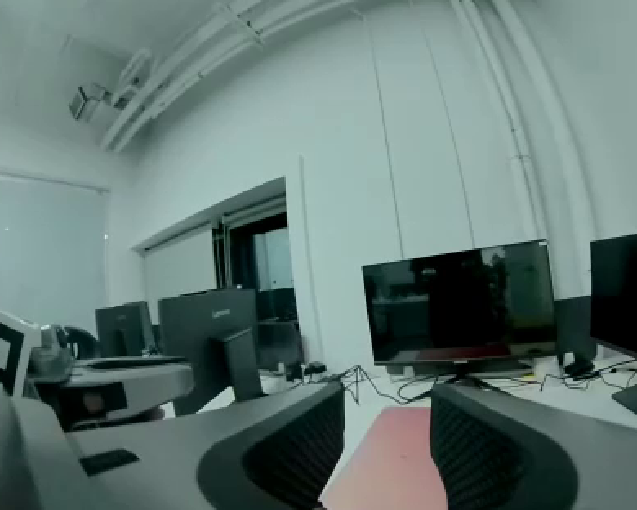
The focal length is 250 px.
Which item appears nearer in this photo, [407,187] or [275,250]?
[407,187]

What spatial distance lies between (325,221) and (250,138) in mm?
800

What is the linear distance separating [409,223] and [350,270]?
13.49 inches

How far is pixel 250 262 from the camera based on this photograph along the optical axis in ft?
5.61

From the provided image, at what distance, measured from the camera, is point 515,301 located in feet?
1.86

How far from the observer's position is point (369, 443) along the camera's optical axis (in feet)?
1.71

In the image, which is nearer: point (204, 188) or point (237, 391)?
point (237, 391)

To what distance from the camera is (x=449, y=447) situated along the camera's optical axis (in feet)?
0.22

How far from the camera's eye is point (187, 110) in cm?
200.8

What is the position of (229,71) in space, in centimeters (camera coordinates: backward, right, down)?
(-171.5, -76.3, -139.5)

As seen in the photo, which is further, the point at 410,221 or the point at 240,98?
the point at 240,98

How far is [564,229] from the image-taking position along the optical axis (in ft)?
2.08

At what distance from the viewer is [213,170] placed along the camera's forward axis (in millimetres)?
1692

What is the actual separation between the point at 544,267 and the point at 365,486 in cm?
74.2

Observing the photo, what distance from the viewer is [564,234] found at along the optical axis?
2.073ft

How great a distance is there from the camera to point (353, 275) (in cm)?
111.2

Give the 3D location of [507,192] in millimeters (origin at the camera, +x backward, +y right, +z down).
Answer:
(-772, 731, -265)

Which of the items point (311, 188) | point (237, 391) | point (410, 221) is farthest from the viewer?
point (311, 188)

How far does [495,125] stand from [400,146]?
0.43 m

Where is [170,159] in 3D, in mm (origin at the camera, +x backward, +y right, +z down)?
(-2052, -1310, -807)

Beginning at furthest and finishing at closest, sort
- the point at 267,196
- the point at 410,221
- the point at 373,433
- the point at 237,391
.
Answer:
the point at 267,196 > the point at 410,221 > the point at 237,391 > the point at 373,433

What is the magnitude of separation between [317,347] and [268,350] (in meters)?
0.26

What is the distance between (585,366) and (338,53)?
1.90 meters
